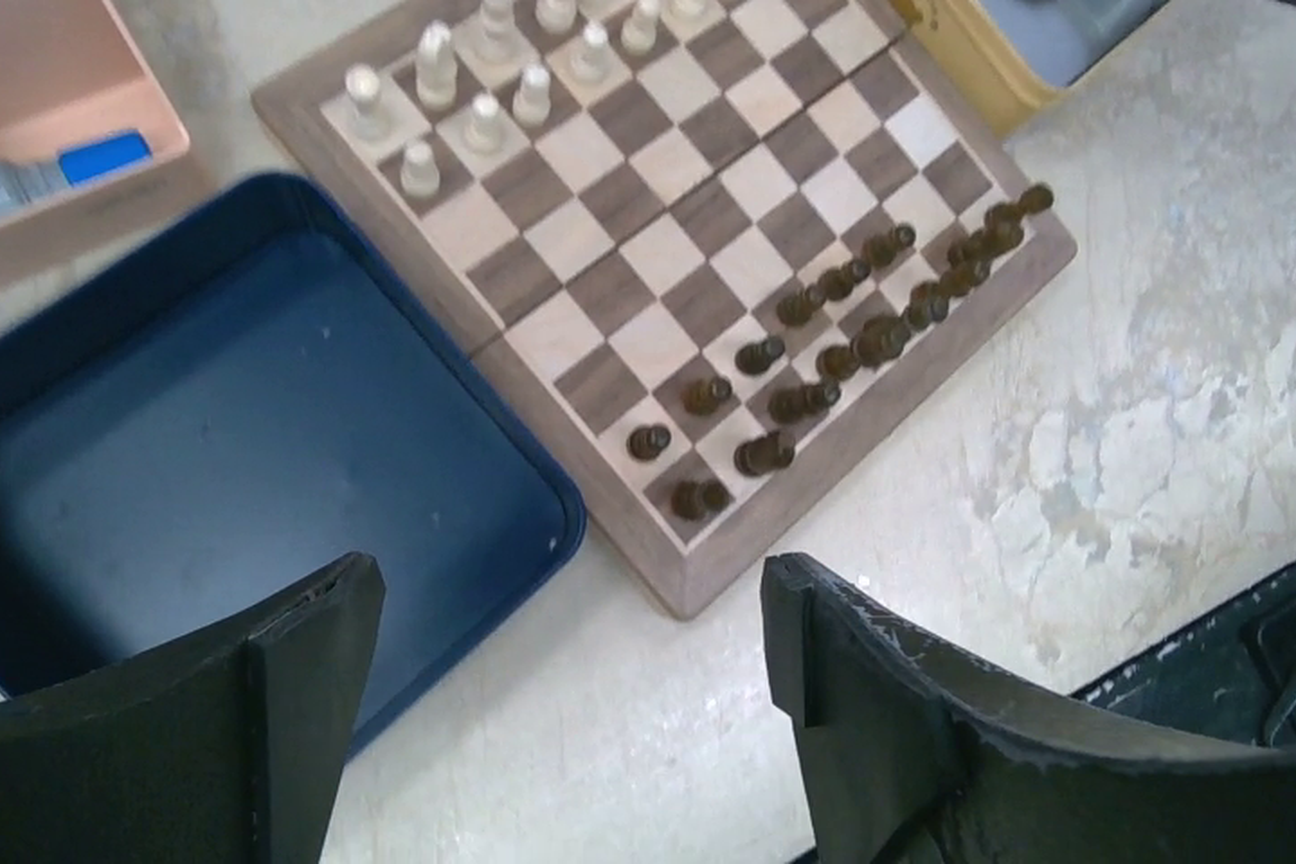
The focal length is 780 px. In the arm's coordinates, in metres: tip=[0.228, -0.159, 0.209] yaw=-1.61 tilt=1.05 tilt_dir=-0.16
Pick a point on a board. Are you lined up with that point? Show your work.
Board: at (607, 247)
Going straight down, the gripper lands at: (506, 585)
Error right in the image ≈ 0.036 m
Error up in the image ≈ 0.146 m
Image right, in the arm's axes = (cos(yaw), sin(yaw)) = (cos(-1.61), sin(-1.61)) = (-0.039, -0.999)
Image up, in the arm's axes = (-sin(yaw), cos(yaw)) = (0.999, -0.039)
Move = error right · image right + error up · image up = 0.036 · (-0.039, -0.999) + 0.146 · (0.999, -0.039) = (0.144, -0.042) m
Goal = tip + move = (0.228, -0.159) + (0.144, -0.042) = (0.372, -0.201) m
Distance to move = √(0.144² + (-0.042)²) = 0.150 m
Lined up (within 0.02 m)? 0.150 ≥ 0.02, so no
